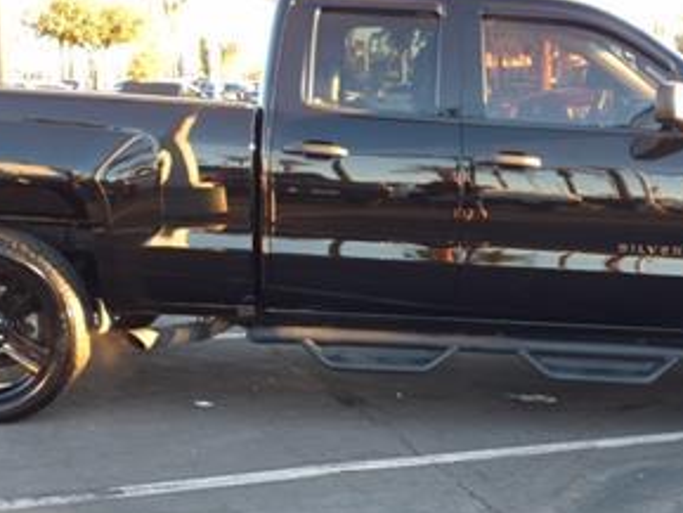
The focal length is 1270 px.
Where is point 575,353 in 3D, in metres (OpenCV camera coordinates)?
(1.09, 0.45, 5.83)

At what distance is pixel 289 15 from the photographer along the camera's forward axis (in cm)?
606

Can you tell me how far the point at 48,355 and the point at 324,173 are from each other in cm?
158

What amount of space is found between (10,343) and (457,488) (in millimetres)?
2355

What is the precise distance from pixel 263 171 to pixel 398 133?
2.11 ft

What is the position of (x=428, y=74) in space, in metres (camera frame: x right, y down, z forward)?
(0.41, -0.85, 5.92)

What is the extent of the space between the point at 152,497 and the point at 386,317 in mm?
1520

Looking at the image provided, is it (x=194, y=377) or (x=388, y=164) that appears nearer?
(x=388, y=164)

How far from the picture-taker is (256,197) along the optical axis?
19.4ft

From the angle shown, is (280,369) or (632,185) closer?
(632,185)

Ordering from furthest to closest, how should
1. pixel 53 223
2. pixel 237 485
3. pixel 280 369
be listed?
pixel 280 369, pixel 53 223, pixel 237 485

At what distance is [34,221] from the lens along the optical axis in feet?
20.3

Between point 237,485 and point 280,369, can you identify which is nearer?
point 237,485

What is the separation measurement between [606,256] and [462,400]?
126 cm

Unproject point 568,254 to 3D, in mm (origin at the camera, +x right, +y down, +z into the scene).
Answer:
(1040, -11, 5766)

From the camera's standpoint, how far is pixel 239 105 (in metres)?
5.94

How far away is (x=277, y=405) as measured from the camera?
648 centimetres

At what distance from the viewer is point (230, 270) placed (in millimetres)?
6017

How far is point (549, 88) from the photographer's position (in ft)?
19.2

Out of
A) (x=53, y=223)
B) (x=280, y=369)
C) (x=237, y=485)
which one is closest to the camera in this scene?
(x=237, y=485)

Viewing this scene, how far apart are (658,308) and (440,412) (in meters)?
1.23

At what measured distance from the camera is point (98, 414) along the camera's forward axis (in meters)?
6.33

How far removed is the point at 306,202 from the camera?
588 centimetres
